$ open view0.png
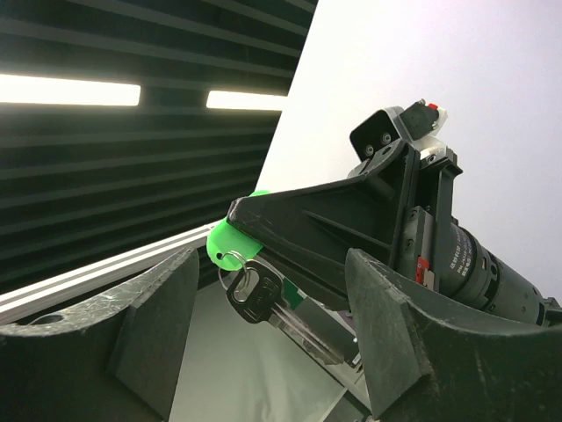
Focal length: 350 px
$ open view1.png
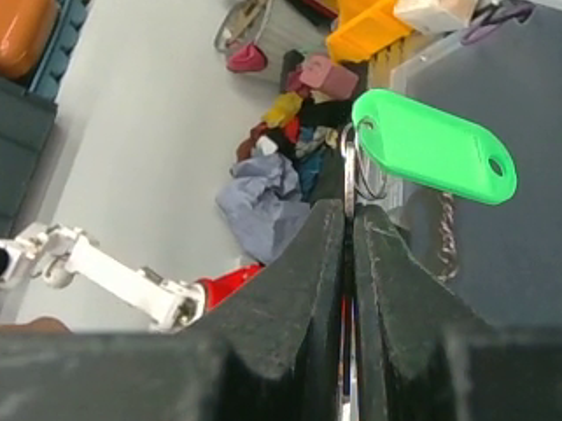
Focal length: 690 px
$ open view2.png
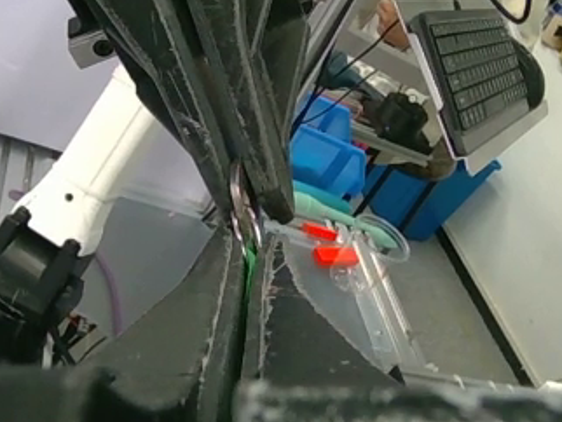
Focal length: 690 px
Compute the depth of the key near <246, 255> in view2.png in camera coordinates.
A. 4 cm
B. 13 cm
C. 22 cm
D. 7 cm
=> B
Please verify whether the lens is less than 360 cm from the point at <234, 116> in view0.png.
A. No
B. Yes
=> B
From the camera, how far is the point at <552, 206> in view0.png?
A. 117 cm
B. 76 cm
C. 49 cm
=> C
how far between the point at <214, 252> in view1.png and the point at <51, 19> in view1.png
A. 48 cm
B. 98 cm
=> B
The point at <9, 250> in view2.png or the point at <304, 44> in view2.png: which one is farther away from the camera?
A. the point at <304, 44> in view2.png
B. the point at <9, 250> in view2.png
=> B
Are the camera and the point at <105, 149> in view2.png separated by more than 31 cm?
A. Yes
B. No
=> A
